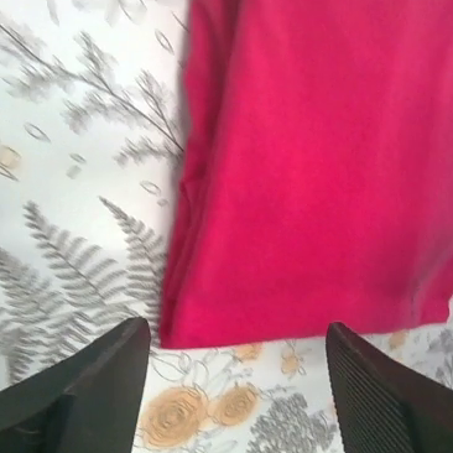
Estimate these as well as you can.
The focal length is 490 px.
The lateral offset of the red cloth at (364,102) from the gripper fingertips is 6 centimetres right.
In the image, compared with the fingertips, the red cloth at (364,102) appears higher.
